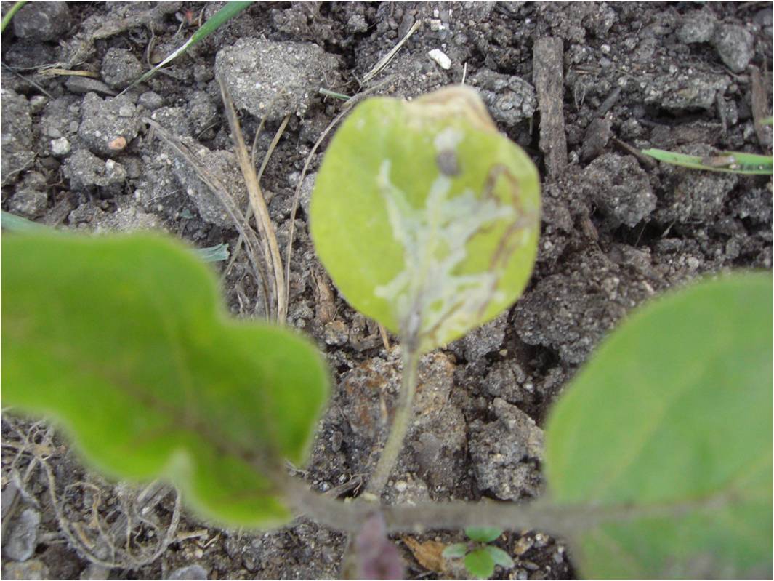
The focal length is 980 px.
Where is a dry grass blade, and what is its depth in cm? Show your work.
Position in the image: (257, 209)
Edge pixels: (222, 81), (283, 322)
Size in the image = √((283 - 222)² + (322 - 81)²) = 249 px
True size ≈ 4.3 cm
Depth = focal length · true size / size in the image = 980 · 4.3 / 249 = 16.9 cm
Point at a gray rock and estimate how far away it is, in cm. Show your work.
Position in the image: (274, 75)
Edge pixels: (216, 73), (334, 77)
Size in the image = √((334 - 216)² + (77 - 73)²) = 118 px
True size ≈ 2.1 cm
Depth = focal length · true size / size in the image = 980 · 2.1 / 118 = 17.4 cm
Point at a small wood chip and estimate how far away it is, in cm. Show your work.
Position in the image: (551, 102)
Edge pixels: (546, 38), (556, 176)
Size in the image = √((556 - 546)² + (176 - 38)²) = 138 px
True size ≈ 2.5 cm
Depth = focal length · true size / size in the image = 980 · 2.5 / 138 = 17.8 cm
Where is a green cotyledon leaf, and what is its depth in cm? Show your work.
Position in the image: (426, 214)
Edge pixels: (401, 99), (452, 339)
Size in the image = √((452 - 401)² + (339 - 99)²) = 245 px
True size ≈ 3.3 cm
Depth = focal length · true size / size in the image = 980 · 3.3 / 245 = 13.2 cm
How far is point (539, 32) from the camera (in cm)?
18.1
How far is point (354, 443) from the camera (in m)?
0.162
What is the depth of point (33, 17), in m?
0.182
